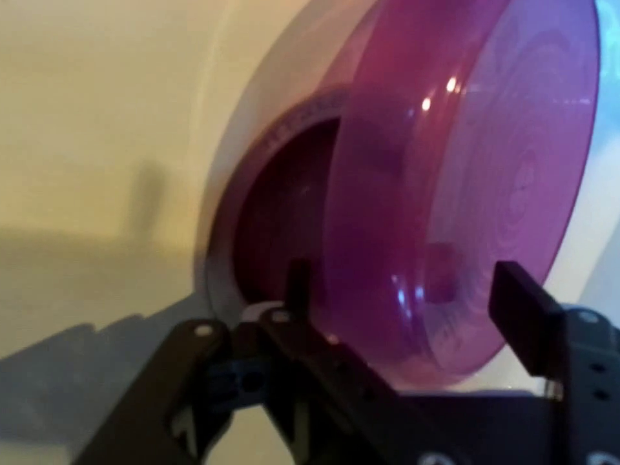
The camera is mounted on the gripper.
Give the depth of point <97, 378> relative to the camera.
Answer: Roughly 14 centimetres
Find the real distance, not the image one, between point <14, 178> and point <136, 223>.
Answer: Roughly 3 centimetres
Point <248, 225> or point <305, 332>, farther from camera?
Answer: Point <248, 225>
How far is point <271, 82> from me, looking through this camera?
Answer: Roughly 14 centimetres
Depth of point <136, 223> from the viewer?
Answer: Roughly 13 centimetres
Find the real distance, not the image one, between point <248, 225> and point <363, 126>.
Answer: Roughly 5 centimetres
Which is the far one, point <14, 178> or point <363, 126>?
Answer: Point <363, 126>
